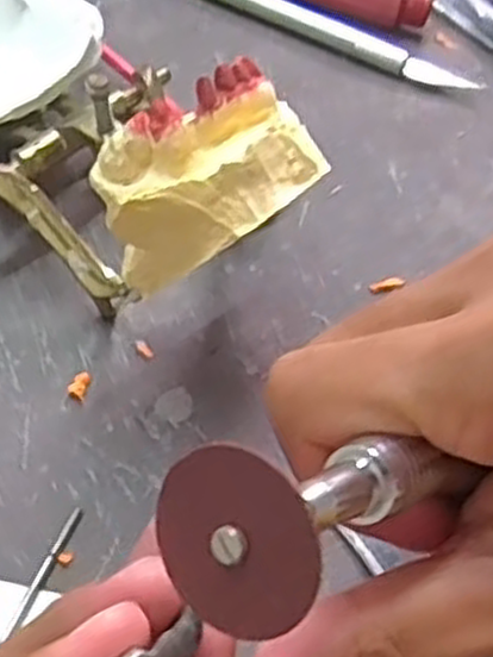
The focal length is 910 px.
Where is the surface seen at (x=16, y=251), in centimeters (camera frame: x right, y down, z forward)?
(-7.1, -2.3, 27.9)

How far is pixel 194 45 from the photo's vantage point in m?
0.34

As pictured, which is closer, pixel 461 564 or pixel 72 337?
pixel 461 564

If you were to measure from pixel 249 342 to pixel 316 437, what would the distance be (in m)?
0.12

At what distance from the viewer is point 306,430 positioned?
0.16 m

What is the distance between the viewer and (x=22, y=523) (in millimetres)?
231

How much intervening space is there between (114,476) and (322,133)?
14.4 centimetres

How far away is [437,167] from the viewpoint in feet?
1.04

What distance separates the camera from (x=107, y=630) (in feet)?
0.44

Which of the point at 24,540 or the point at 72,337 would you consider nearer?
the point at 24,540

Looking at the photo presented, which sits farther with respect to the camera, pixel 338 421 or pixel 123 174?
pixel 123 174

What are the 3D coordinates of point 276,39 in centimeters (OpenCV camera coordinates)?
(1.0, -10.2, 34.1)

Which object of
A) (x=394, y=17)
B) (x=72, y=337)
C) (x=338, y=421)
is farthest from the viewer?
(x=394, y=17)

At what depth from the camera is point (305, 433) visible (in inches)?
6.16

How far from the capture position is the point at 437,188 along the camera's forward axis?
12.27 inches

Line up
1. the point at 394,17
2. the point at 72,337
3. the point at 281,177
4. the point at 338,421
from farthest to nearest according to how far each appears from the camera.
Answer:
1. the point at 394,17
2. the point at 72,337
3. the point at 281,177
4. the point at 338,421

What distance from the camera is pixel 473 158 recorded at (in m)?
0.32

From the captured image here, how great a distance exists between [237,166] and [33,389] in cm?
9.2

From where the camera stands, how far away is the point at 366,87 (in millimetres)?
333

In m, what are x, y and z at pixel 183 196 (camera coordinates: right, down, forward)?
(-0.014, -0.029, 0.209)

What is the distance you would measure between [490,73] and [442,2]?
0.119 ft

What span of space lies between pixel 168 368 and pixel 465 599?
13.1 cm

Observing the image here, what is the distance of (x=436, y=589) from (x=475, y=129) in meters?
0.21
